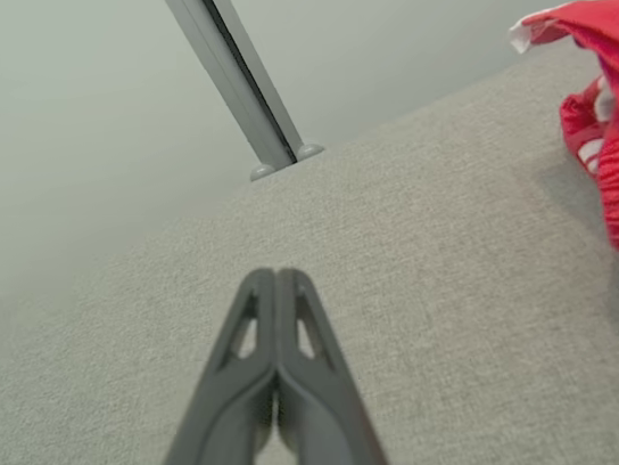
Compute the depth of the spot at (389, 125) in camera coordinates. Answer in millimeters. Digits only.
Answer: 437
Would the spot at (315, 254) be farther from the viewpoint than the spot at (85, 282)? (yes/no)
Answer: no
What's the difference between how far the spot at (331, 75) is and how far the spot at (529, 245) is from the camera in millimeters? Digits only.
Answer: 440
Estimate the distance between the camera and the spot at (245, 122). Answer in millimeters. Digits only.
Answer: 729
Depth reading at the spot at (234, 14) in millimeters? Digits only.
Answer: 653
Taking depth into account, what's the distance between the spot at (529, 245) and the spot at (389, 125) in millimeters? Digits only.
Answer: 206
